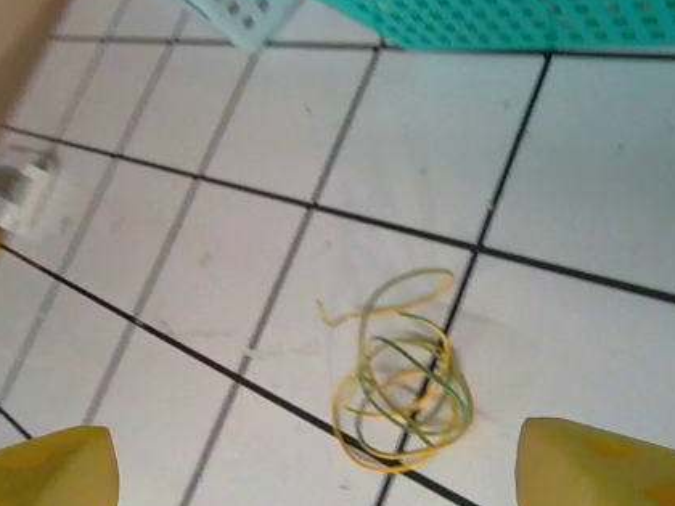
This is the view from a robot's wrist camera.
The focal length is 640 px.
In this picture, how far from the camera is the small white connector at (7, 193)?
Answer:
around 0.494 meters
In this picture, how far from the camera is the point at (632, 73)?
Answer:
around 0.274 meters
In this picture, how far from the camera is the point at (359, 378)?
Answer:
around 0.296 meters
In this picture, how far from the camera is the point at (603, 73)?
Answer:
around 0.281 meters
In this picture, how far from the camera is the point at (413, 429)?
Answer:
around 0.271 meters
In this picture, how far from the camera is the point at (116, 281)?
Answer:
around 0.416 meters
